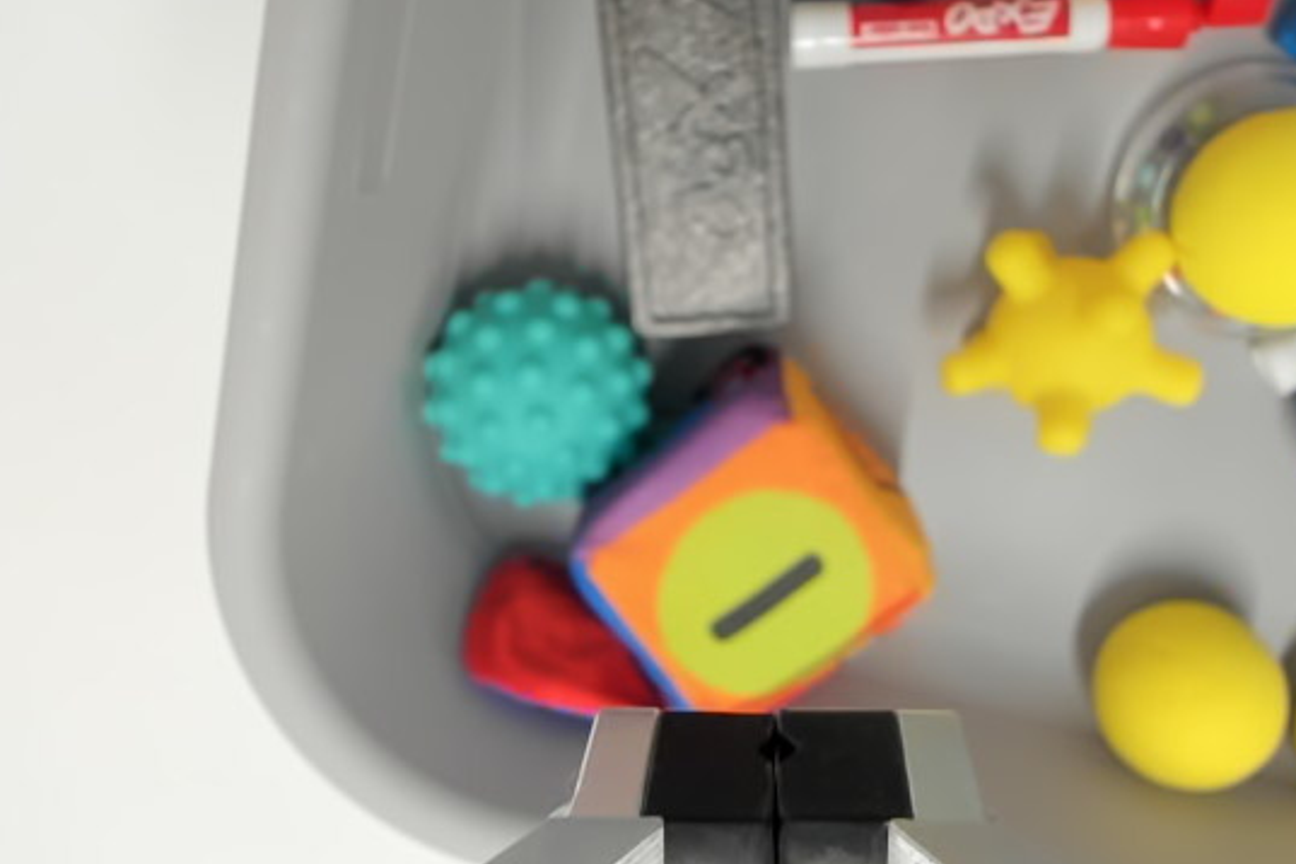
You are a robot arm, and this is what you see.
[request] Compared to the yellow ball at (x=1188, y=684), is the grey bin at (x=430, y=155) down or up on screen?
[reply] up
[request] The yellow ball: which way does the grey bin at (x=430, y=155) have to move to get there, right or left?
[reply] right
[request] Is the yellow ball narrow enough for the robot's fingers, which open to 4 inches? Yes or no?
[reply] Yes
